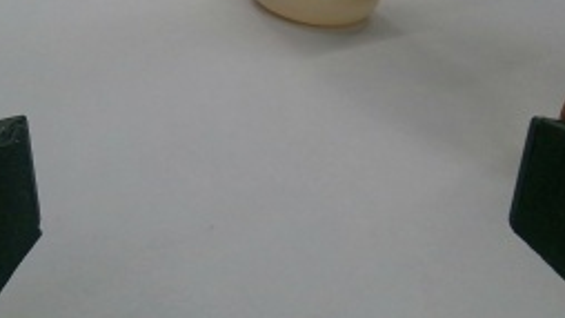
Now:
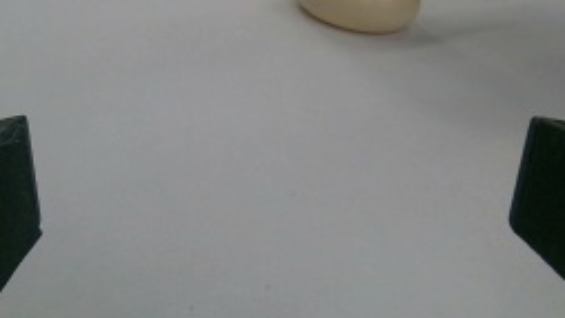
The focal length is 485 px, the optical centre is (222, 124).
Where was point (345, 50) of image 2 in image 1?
[299, 47]
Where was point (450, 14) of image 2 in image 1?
[418, 1]
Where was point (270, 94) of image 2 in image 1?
[207, 105]
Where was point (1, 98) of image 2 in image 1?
out of view
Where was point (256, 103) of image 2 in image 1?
[190, 117]
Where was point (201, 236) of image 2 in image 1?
[103, 287]
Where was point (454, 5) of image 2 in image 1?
out of view
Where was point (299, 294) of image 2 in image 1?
out of view
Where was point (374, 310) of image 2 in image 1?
out of view
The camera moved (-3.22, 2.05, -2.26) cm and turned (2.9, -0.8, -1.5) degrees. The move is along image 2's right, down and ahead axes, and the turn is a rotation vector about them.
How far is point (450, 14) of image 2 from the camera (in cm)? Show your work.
Same point in image 1: (418, 1)
Lens distortion: small
Without the rotation = (418, 1) rotated by (-2.9, 0.8, 1.5) degrees = (426, 31)
Shift in x = 426 - 450 = -24 px
Pixels from centre = 426 - 222 = 204 px
Depth = (focal length · move right - pixels from centre · move ahead) / shift = (485 · (-3.22) - 204 · (-2.26)) / (-24) = (-1561.7 - (-461.04)) / (-24) = -1100.66 / (-24) = 45.9 cm
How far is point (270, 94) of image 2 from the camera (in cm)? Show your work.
Same point in image 1: (207, 105)
Lens distortion: small
Without the rotation = (207, 105) rotated by (-2.9, 0.8, 1.5) degrees = (214, 129)
Shift in x = 214 - 270 = -56 px
Pixels from centre = 214 - 222 = -8 px
Depth = (focal length · move right - pixels from centre · move ahead) / shift = (485 · (-3.22) - (-8) · (-2.26)) / (-56) = (-1561.7 - 18.08) / (-56) = -1579.78 / (-56) = 28.2 cm
